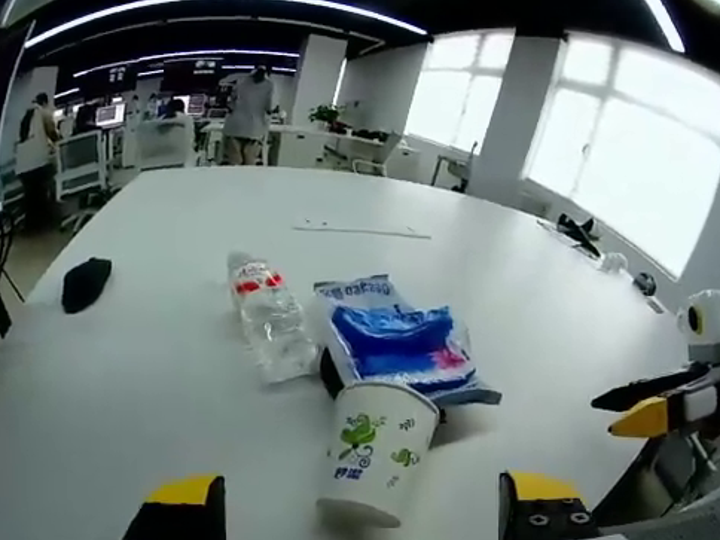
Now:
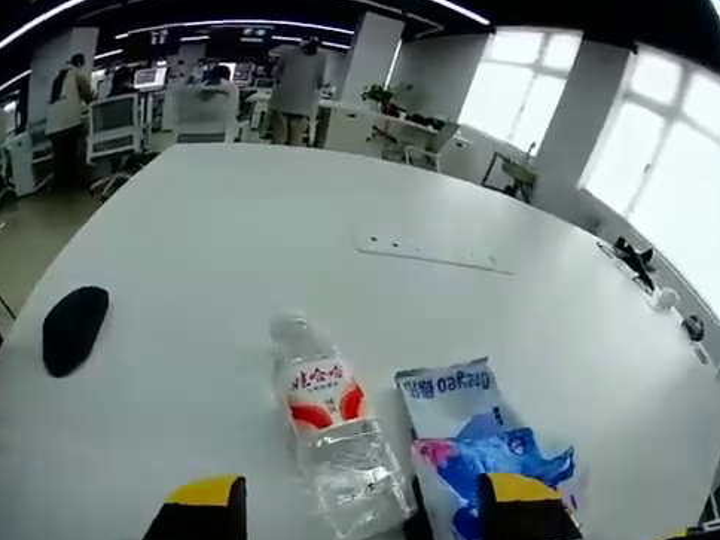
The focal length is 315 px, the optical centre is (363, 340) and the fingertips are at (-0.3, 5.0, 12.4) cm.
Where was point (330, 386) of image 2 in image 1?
[261, 273]
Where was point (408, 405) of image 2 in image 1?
[324, 304]
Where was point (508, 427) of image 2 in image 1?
[403, 312]
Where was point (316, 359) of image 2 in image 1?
[252, 262]
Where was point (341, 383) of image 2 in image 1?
[268, 272]
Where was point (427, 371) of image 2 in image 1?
[337, 283]
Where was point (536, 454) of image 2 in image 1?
[420, 318]
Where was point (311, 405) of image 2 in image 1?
[248, 281]
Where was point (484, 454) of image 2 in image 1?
[374, 318]
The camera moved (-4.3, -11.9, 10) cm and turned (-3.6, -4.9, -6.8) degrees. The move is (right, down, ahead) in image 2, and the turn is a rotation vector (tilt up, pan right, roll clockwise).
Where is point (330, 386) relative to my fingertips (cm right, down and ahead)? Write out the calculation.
Match in image 1: (261, 273)
Lens distortion: small
Without the rotation = (261, 273) rotated by (3.6, 4.9, 6.8) degrees = (298, 244)
Disparity in y = 244 - 386 = -142 px
Pixels from centre = 244 - 340 = -96 px
Depth = (focal length * move down - pixels from centre * move ahead) / disparity = (315 * (-11.9) - (-96) * 10) / (-142) = (-3748.5 - (-960)) / (-142) = -2788.5 / (-142) = 19.6 cm
Right of the camera = (x - centre x) * depth / focal length = (330 - 363) * 19.6 / 315 = -2.1 cm
Down from the camera = (y - centre y) * depth / focal length = (386 - 340) * 19.6 / 315 = 2.9 cm
From the fingertips = (right, down, depth) - fingertips = (-2.1, 2.9, 19.6) - (-0.3, 5.0, 12.4) = (-1.8, -2.1, 7.2) cm
Between the fingers? no
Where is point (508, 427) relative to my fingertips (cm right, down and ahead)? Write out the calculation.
Match in image 1: (403, 312)
Lens distortion: too large to triangulate
Depth by eye ~ 25.3 cm
Right of the camera ~ 12.9 cm
Down from the camera ~ 7.8 cm
From the fingertips = (right, down, depth) - fingertips = (12.9, 7.8, 25.3) - (-0.3, 5.0, 12.4) = (13.2, 2.8, 12.9) cm
Between the fingers? no
